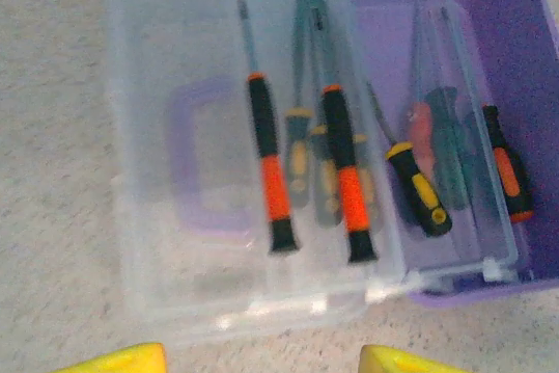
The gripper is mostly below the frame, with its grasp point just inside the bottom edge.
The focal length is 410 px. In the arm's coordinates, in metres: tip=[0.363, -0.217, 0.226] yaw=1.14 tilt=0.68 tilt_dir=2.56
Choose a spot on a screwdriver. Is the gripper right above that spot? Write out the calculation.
Screwdriver: at (515, 181)
Spot straight below the gripper: (229, 320)
Error right in the picture: about 0.218 m
Error up in the picture: about 0.103 m
Picture right, in the arm's axes = (cos(yaw), sin(yaw)) = (cos(1.14), sin(1.14)) = (0.418, 0.909)
Picture up, in the arm's axes = (-sin(yaw), cos(yaw)) = (-0.909, 0.418)
Move = error right * picture right + error up * picture up = 0.218 * (0.418, 0.909) + 0.103 * (-0.909, 0.418) = (-0.003, 0.241) m
Goal = tip + move = (0.363, -0.217) + (-0.003, 0.241) = (0.360, 0.024) m
Length of the move = sqrt((-0.003)^2 + 0.241^2) = 0.241 m
Lined up (within 0.02 m)? 0.241 >= 0.02, so no
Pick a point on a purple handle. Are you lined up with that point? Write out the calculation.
Purple handle: at (192, 96)
Spot straight below the gripper: (229, 320)
Error right in the picture: about -0.033 m
Error up in the picture: about 0.179 m
Picture right, in the arm's axes = (cos(yaw), sin(yaw)) = (cos(1.14), sin(1.14)) = (0.418, 0.909)
Picture up, in the arm's axes = (-sin(yaw), cos(yaw)) = (-0.909, 0.418)
Move = error right * picture right + error up * picture up = -0.033 * (0.418, 0.909) + 0.179 * (-0.909, 0.418) = (-0.177, 0.045) m
Goal = tip + move = (0.363, -0.217) + (-0.177, 0.045) = (0.186, -0.172) m
Length of the move = sqrt((-0.177)^2 + 0.045^2) = 0.183 m
Lined up (within 0.02 m)? 0.183 >= 0.02, so no
